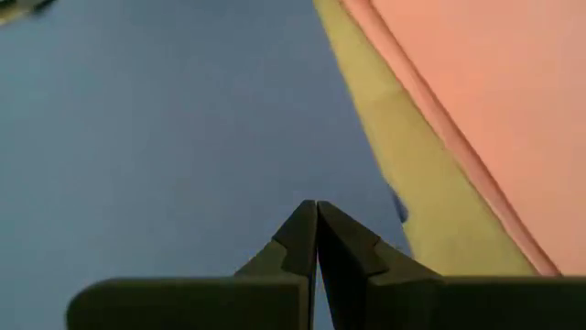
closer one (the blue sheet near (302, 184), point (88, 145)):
the blue sheet near (302, 184)
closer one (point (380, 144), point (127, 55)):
point (380, 144)
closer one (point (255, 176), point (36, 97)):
point (255, 176)
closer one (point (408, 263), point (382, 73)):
point (408, 263)
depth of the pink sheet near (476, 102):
0.134 m
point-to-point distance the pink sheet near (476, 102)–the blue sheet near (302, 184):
0.088 m
